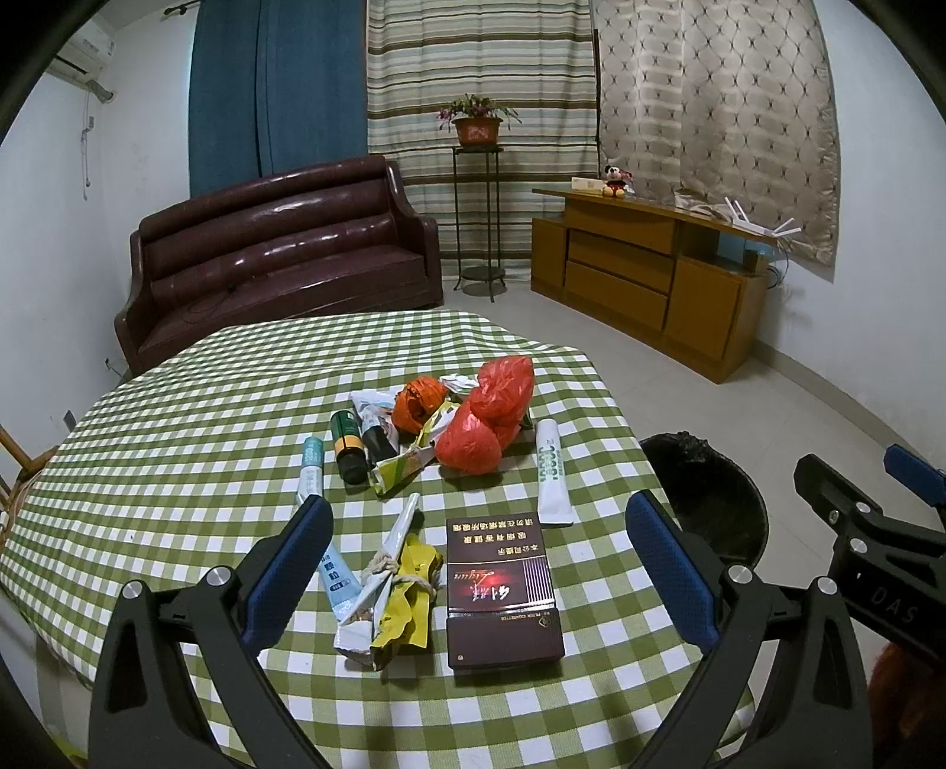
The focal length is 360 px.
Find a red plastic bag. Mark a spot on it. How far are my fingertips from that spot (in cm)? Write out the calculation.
Where the fingertips would meet: at (478, 493), depth ≈ 13.1 cm
Red plastic bag: at (485, 426), depth ≈ 20.0 cm
Ahead = object depth - fingertip depth = 20.0 - 13.1 = 6.9 cm
Right of the fingertips ≈ 0.4 cm
Down from the fingertips ≈ -1.9 cm
Distance = sqrt(ahead^2 + right^2 + down^2) = sqrt(6.9^2 + 0.4^2 + (-1.9)^2) = 7.2 cm
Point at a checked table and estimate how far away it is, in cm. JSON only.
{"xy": [178, 426], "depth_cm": 29.7}
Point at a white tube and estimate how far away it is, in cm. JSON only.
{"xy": [553, 474], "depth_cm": 22.2}
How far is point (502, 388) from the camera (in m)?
0.202
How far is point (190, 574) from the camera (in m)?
0.163
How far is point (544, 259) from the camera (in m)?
1.913
